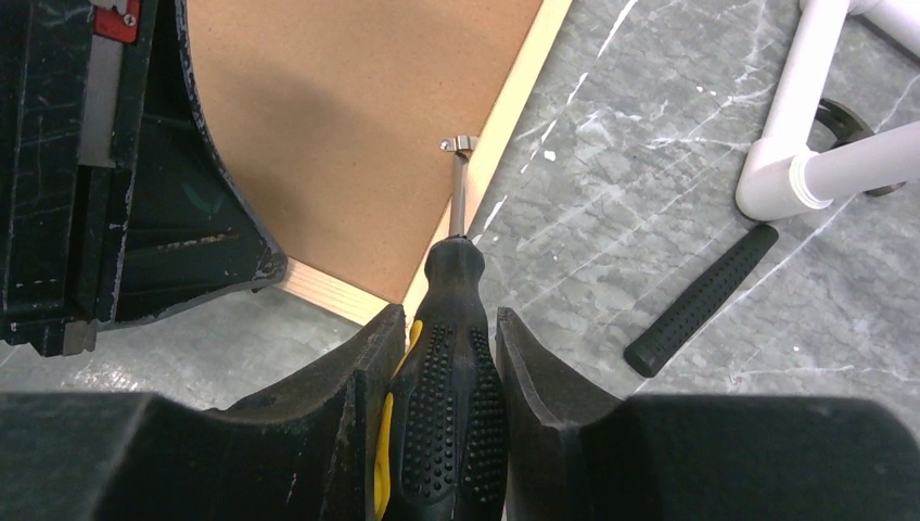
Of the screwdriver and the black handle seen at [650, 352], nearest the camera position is the screwdriver.
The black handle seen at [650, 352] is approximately 20 millimetres in width.
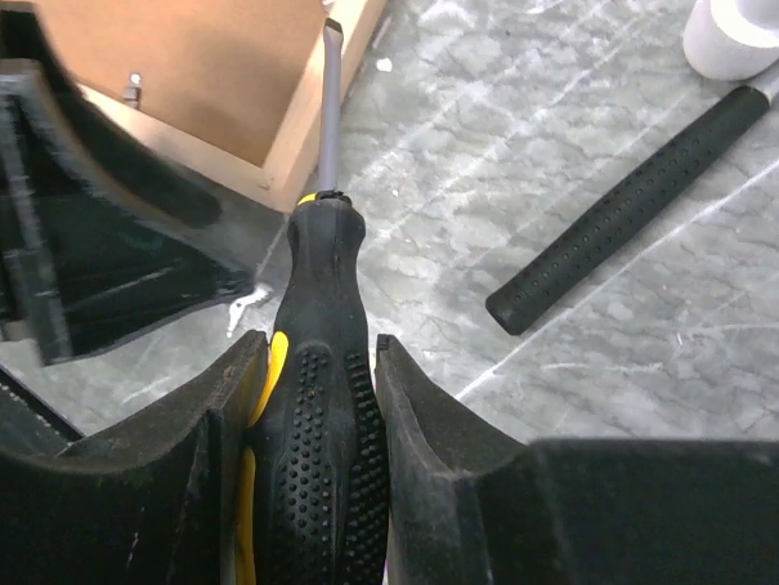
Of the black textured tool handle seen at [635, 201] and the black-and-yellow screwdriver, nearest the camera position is the black-and-yellow screwdriver.
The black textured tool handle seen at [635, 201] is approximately 19 millimetres in width.
